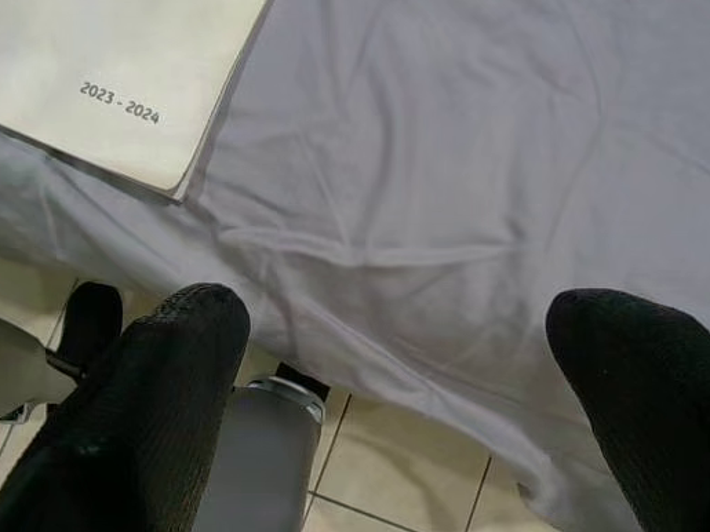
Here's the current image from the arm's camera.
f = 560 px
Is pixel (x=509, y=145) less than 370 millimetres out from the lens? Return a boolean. True
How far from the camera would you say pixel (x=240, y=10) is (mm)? 259 millimetres
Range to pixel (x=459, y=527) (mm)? 756 millimetres
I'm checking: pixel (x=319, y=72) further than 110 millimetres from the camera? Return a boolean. True
